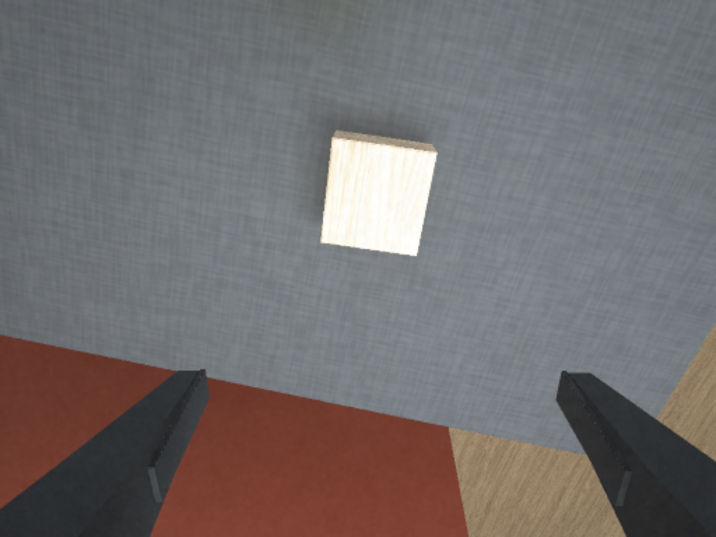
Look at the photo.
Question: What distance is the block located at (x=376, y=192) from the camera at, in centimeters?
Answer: 27

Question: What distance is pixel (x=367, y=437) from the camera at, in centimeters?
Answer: 82

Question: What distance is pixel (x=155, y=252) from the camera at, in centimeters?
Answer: 32

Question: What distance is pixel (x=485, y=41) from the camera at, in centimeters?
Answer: 26

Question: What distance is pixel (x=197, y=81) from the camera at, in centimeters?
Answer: 27

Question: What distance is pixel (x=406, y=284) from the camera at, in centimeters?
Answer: 32

